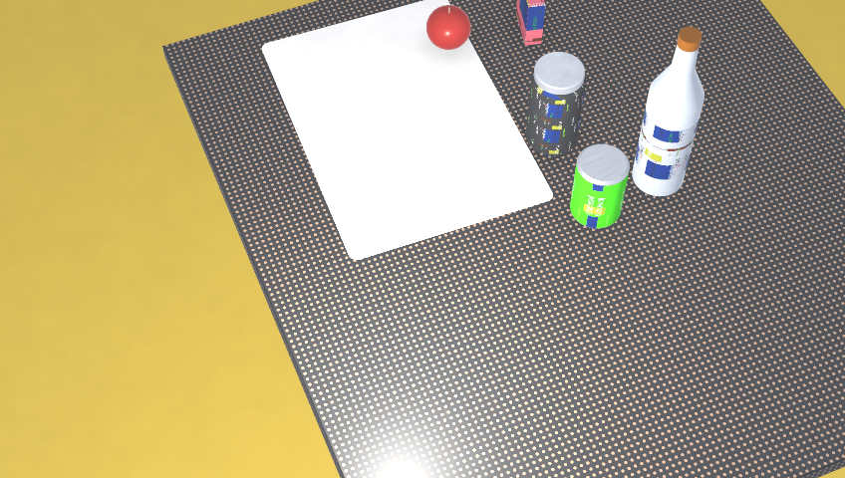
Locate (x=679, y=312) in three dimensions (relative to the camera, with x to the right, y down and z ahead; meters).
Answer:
(0.355, 0.101, 1.904)

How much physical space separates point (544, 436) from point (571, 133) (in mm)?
478

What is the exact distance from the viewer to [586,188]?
6.290 ft

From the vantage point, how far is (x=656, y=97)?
1.87 meters

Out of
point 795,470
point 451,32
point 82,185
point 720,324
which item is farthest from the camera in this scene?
point 82,185

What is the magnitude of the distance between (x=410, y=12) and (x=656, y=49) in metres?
0.40

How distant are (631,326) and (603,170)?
218mm

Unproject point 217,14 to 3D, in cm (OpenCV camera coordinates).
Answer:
(-46.2, -50.7, 310.6)

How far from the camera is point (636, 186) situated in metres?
2.03

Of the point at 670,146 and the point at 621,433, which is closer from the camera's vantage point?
the point at 621,433

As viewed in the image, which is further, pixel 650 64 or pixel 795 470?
pixel 650 64

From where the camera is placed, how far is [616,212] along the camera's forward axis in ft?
6.45

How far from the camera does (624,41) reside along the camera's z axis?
2.20 metres

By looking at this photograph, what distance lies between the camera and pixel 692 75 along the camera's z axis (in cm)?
184.1

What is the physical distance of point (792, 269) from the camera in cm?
194.5

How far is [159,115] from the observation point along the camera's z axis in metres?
2.94

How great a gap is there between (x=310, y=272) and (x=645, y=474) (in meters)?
0.54
